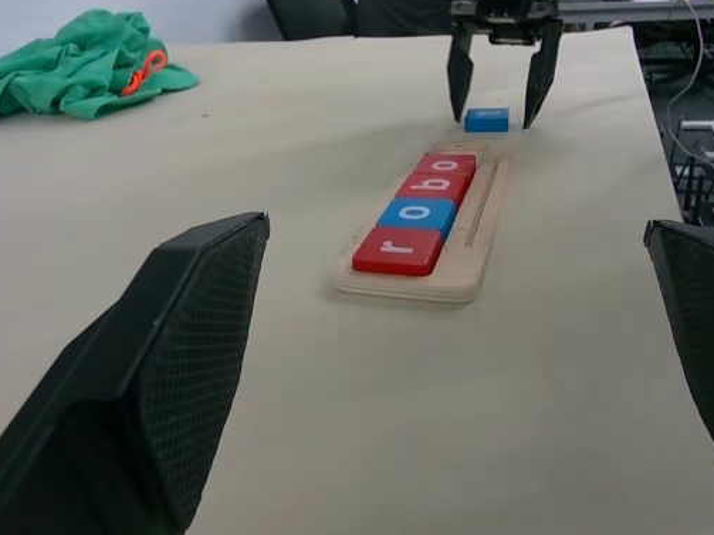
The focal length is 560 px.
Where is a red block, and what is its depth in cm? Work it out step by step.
Pixel: (391, 250)
Edge pixels: (359, 249), (439, 254)
Size in pixels = sqrt((439 - 359)^2 + (254 - 249)^2) = 80 px
Physical size: about 3.4 cm
Distance = focal length * physical size / size in pixels = 560 * 3.4 / 80 = 23.8 cm
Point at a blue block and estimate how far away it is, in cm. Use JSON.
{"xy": [415, 214], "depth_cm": 25.4}
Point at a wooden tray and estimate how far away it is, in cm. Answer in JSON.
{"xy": [453, 283], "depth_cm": 20.8}
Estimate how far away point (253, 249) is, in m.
0.094
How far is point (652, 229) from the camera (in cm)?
10.4
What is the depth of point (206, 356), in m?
0.071
